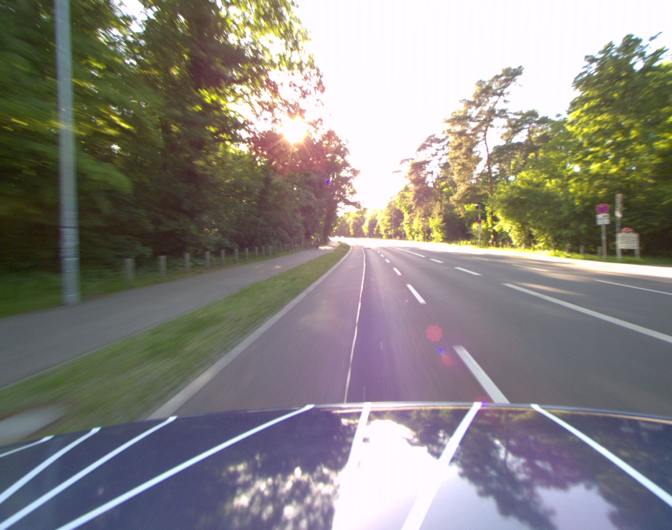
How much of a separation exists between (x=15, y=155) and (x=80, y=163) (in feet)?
3.63

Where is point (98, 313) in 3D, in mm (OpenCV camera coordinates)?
(-5183, 1026, 7861)

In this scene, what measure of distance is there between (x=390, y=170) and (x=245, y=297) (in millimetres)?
69635

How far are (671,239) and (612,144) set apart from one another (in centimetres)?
703

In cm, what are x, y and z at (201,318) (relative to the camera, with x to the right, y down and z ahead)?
(-272, 108, 712)

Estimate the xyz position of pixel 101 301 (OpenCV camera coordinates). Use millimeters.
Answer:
(-5977, 906, 9142)

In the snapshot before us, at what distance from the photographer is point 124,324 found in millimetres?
6928

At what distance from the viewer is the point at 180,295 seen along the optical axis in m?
9.99

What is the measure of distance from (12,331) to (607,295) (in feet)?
42.1

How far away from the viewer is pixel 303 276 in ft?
45.7

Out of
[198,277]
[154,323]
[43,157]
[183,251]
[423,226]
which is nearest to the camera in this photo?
[154,323]

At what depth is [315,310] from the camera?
789 centimetres

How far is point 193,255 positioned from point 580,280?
16.5 metres

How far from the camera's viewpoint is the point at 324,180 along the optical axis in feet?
152

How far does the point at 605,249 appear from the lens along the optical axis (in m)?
22.2

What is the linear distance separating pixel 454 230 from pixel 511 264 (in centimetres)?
4417

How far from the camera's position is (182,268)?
1602 centimetres

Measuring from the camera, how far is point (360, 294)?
31.0 ft

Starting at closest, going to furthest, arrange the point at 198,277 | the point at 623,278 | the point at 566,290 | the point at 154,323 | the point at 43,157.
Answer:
the point at 154,323 < the point at 43,157 < the point at 566,290 < the point at 623,278 < the point at 198,277

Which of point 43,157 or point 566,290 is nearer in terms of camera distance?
point 43,157

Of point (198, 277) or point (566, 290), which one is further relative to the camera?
point (198, 277)

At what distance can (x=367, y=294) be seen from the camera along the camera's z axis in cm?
939

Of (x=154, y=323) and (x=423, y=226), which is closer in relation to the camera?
(x=154, y=323)
